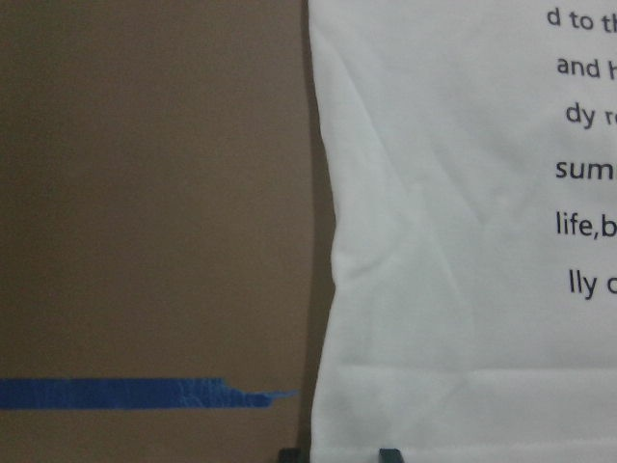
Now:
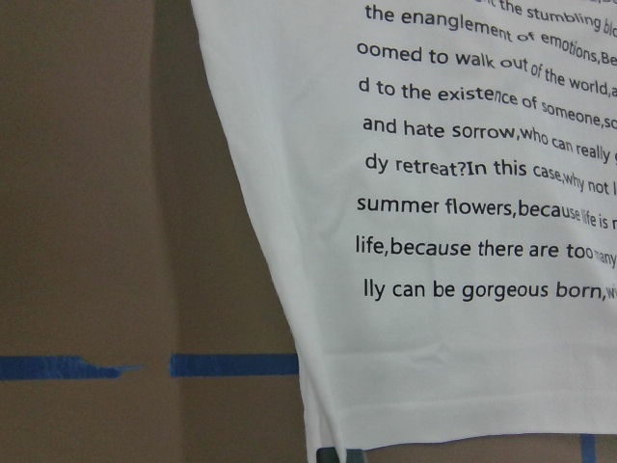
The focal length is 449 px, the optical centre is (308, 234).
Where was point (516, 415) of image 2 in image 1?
out of view
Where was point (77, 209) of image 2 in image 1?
[212, 196]
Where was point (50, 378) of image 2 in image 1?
[188, 407]
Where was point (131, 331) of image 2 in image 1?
[282, 347]
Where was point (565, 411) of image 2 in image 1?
out of view
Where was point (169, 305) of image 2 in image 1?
[325, 313]
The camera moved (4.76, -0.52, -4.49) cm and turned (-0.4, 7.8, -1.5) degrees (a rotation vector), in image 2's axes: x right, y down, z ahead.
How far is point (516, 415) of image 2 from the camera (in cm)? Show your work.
Same point in image 1: out of view, so can't triangulate
Depth ≈ 23.6 cm
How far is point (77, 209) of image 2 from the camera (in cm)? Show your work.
Same point in image 1: (212, 196)
Lens distortion: small
Corrected for the turn = (212, 196) rotated by (0.4, -7.8, 1.5) degrees = (147, 188)
Disparity in x = 147 - 77 = 70 px
Pixels from centre = 147 - 308 = -161 px
Depth = (focal length * move right - pixels from centre * move ahead) / disparity = (449 * 4.76 - (-161) * (-4.49)) / 70 = (2137.24 - 722.89) / 70 = 1414.35 / 70 = 20.2 cm
